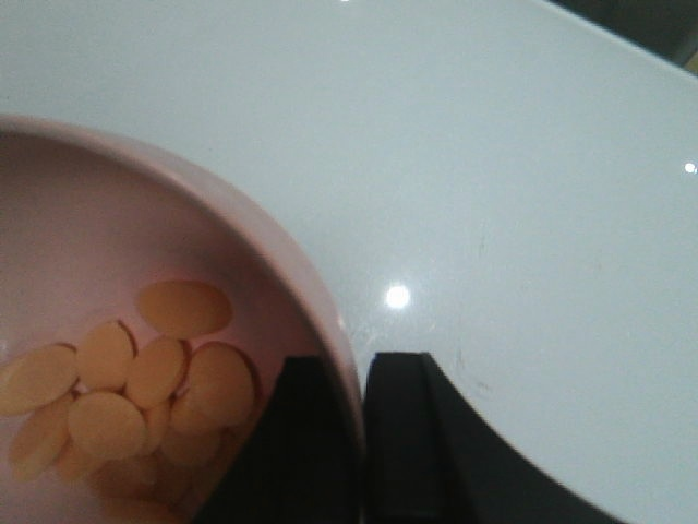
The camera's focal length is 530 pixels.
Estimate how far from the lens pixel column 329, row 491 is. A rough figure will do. 8 cm
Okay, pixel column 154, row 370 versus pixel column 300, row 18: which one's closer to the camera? pixel column 154, row 370
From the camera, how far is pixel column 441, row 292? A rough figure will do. 38 cm
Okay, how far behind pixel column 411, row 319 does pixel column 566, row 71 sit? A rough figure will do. 15 cm
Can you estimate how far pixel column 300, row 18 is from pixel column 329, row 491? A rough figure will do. 53 cm
